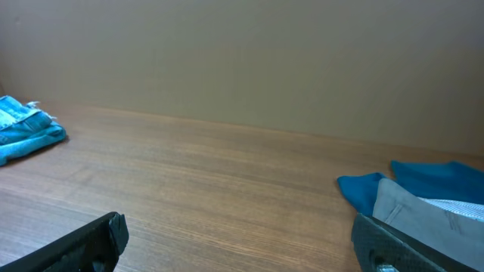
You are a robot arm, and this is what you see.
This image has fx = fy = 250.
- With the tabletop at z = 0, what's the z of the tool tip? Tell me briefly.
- I'd estimate 18.6 centimetres.
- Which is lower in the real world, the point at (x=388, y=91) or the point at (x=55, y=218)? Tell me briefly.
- It's the point at (x=55, y=218).
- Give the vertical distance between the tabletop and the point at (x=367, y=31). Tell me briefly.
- It's 24.2 centimetres up.
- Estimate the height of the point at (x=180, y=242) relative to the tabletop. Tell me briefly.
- Its height is 0.0 centimetres.
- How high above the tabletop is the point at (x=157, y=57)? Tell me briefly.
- Its height is 16.2 centimetres.
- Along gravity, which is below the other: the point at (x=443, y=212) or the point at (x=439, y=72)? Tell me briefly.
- The point at (x=443, y=212) is lower.
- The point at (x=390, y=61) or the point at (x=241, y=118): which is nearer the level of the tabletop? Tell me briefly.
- It's the point at (x=241, y=118).
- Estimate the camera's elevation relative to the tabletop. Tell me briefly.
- The camera is at 25.9 centimetres.
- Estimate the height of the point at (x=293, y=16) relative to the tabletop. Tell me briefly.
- Its height is 26.5 centimetres.
